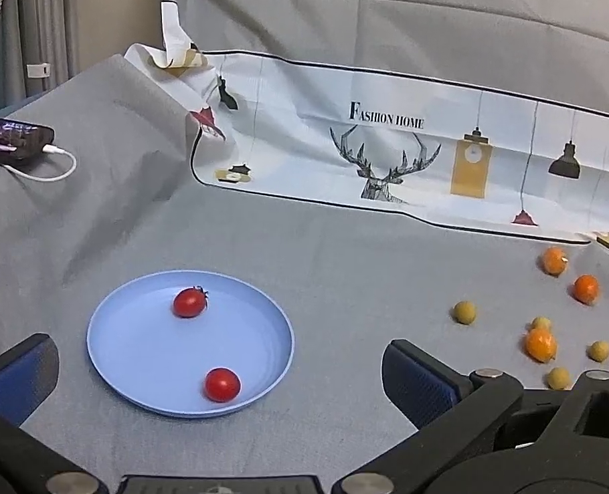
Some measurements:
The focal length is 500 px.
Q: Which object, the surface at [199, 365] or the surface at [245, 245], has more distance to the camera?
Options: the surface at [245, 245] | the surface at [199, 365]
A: the surface at [245, 245]
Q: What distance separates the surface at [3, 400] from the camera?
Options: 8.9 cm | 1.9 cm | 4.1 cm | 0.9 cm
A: 8.9 cm
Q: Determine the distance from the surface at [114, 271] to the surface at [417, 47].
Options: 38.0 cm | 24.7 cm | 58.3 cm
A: 58.3 cm
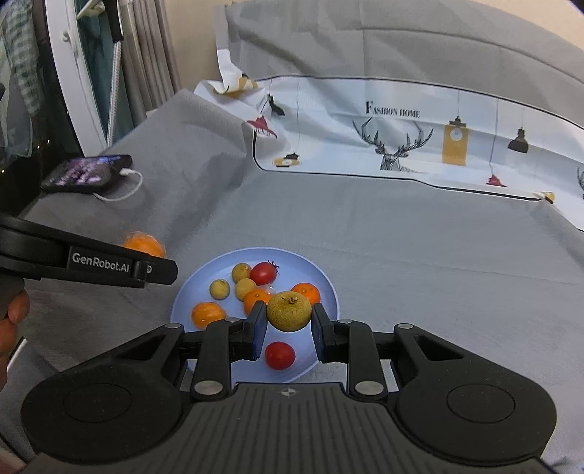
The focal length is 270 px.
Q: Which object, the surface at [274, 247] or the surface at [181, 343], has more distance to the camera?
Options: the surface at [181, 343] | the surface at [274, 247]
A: the surface at [274, 247]
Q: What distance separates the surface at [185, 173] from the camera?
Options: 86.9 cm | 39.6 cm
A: 39.6 cm
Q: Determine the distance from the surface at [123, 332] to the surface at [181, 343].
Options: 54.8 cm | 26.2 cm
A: 26.2 cm
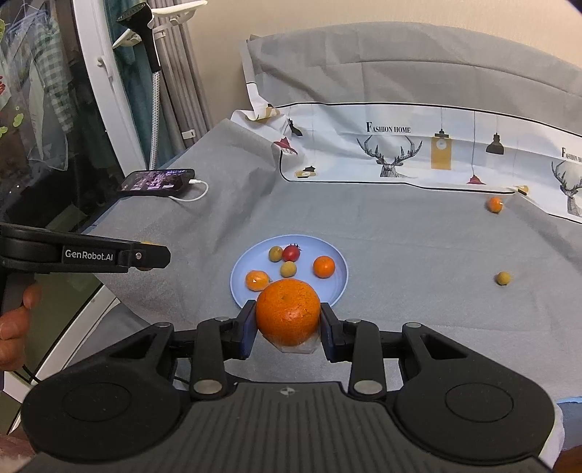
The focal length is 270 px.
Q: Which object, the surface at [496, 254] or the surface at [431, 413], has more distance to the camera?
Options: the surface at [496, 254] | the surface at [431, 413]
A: the surface at [496, 254]
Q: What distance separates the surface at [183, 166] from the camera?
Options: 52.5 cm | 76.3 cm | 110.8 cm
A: 52.5 cm
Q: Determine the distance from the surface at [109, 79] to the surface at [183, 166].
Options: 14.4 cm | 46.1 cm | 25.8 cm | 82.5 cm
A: 82.5 cm
